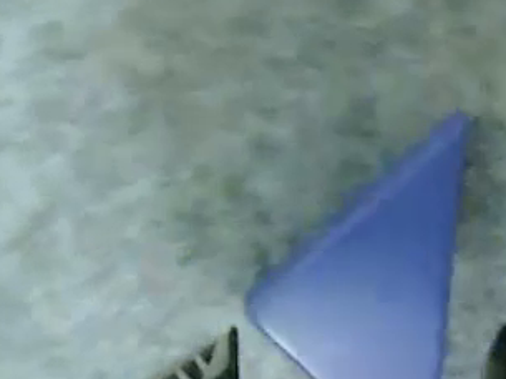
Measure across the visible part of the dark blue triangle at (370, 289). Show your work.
Physical span ~ 3.5 cm
Opposite edges: (261, 278), (448, 297)
Span in pixels = sqrt((448 - 261)**2 + (297 - 278)**2) = 188 px
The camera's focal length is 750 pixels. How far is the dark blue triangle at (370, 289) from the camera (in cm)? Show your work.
Distance from the camera = focal length * physical span / span in pixels = 750 * 3.5 / 188 = 14.0 cm
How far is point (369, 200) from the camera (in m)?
0.136
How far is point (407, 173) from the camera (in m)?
0.132
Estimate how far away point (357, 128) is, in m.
0.142
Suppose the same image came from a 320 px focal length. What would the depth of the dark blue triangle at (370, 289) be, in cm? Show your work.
Distance from the camera = focal length * physical span / span in pixels = 320 * 3.5 / 188 = 6.0 cm
